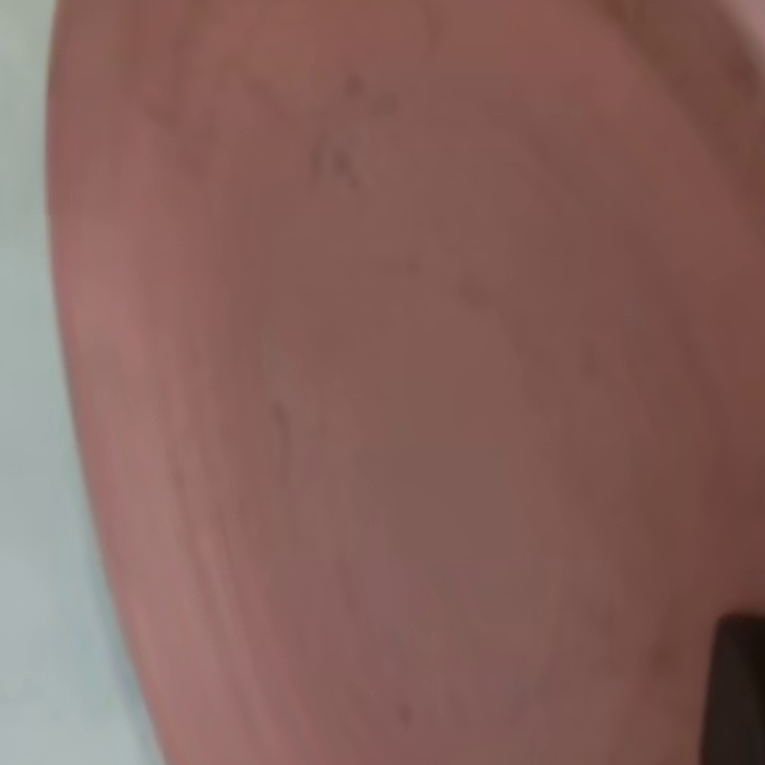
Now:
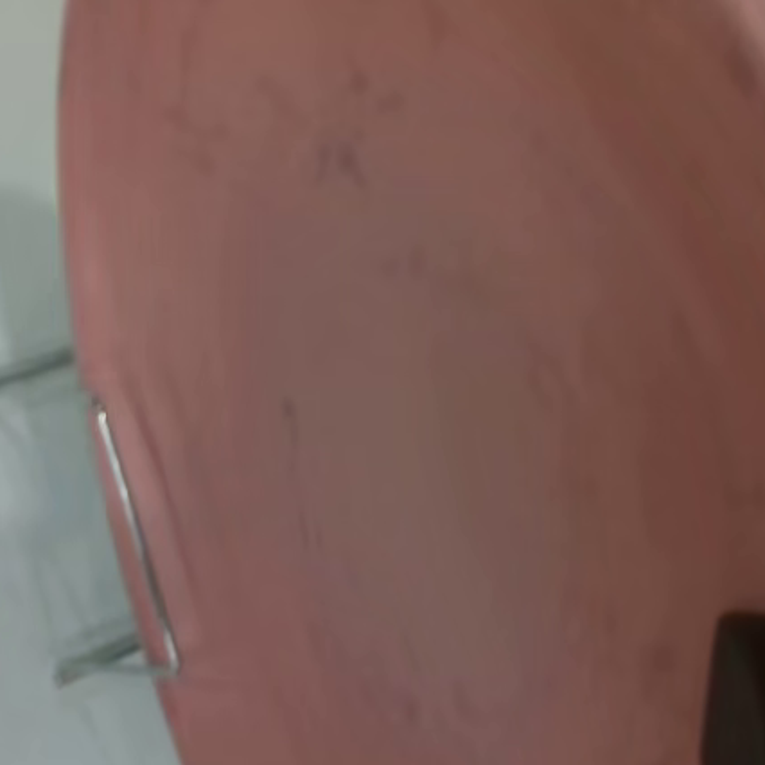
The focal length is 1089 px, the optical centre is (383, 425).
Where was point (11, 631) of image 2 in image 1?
out of view
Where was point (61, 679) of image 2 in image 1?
out of view
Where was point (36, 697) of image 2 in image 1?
out of view
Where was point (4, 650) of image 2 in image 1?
out of view
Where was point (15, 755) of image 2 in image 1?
out of view
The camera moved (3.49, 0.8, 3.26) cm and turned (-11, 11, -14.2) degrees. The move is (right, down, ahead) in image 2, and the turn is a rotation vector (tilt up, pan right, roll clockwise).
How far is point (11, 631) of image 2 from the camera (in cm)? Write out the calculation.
Match in image 1: out of view, so can't triangulate
Depth by eye ≈ 31.2 cm
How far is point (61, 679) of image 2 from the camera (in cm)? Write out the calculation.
Match in image 1: out of view, so can't triangulate
Depth by eye ≈ 31.8 cm
